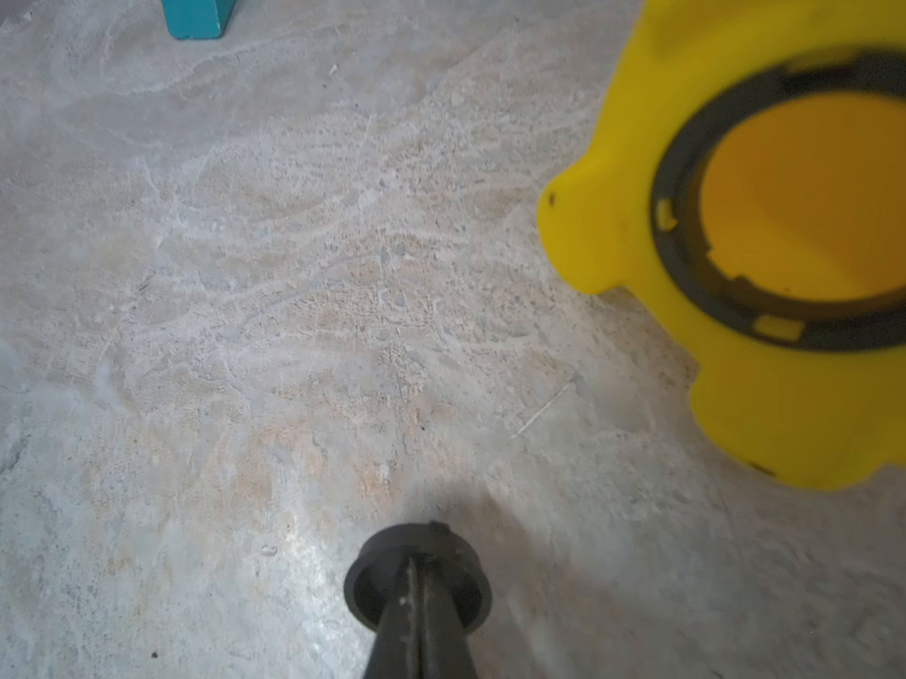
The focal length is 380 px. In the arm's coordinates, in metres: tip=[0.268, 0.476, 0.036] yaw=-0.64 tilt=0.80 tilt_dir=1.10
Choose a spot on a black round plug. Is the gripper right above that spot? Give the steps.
Black round plug: pixel (372, 589)
Going straight down, the gripper lands at: (429, 565)
Offset right in the picture ≈ -0.011 m
Offset up in the picture ≈ -0.002 m
Picture right, in the arm's axes = (cos(yaw), sin(yaw)) = (cos(-0.64), sin(-0.64)) = (0.802, -0.597)
Picture up, in the arm's axes = (-sin(yaw), cos(yaw)) = (0.597, 0.802)
Move = offset right × picture right + offset up × picture up = -0.011 × (0.802, -0.597) + (-0.002) × (0.597, 0.802) = (-0.010, 0.005) m
Goal = tip + move = (0.268, 0.476) + (-0.010, 0.005) = (0.258, 0.481) m
Length of the move = √((-0.010)² + 0.005²) = 0.011 m
Lined up (within 0.02 m)? 0.011 < 0.02, so yes
